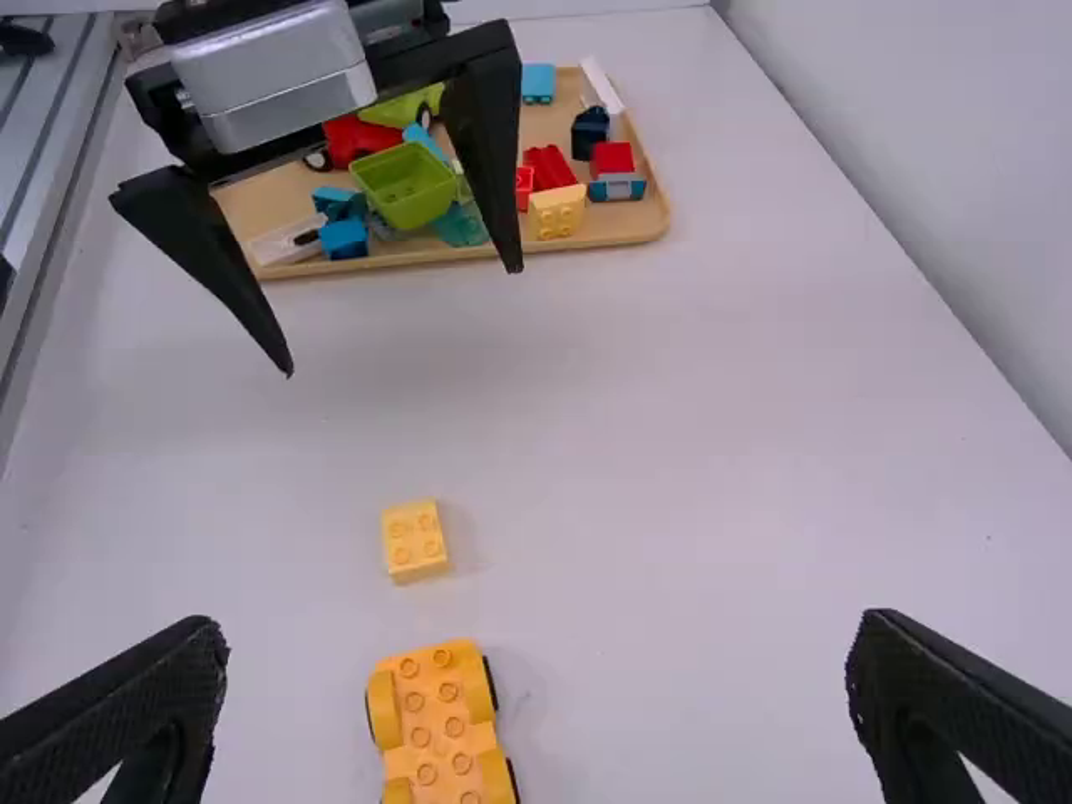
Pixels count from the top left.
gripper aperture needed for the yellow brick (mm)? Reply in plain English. Something like 46 millimetres.
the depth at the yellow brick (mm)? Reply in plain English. Roughly 511 millimetres from the viewpoint.
